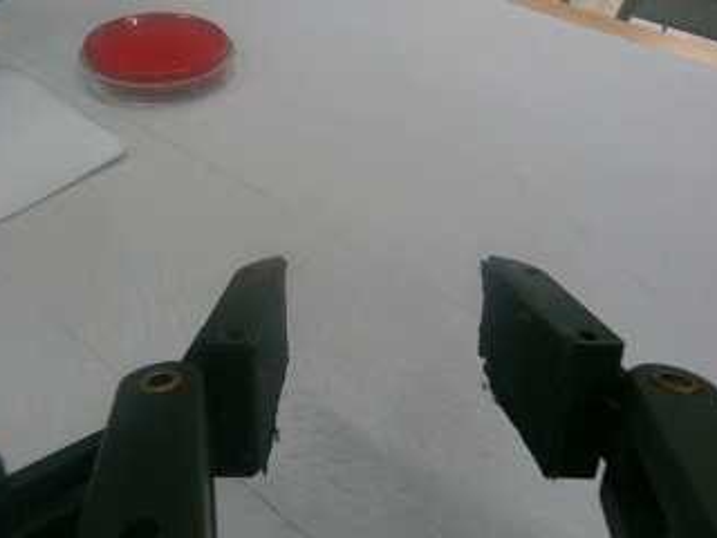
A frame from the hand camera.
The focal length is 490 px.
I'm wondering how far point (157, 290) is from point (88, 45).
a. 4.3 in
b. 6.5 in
b
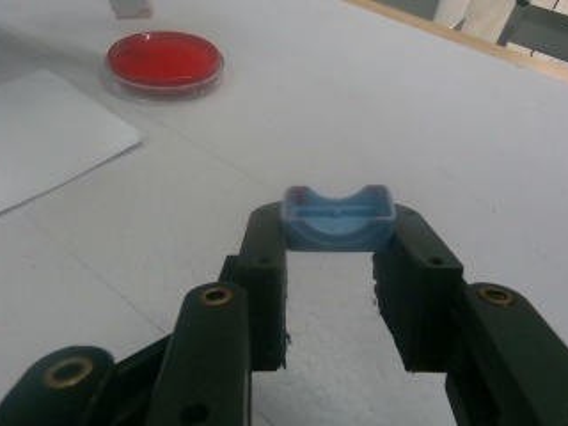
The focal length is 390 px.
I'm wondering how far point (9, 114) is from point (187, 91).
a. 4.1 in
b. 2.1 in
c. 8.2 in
a
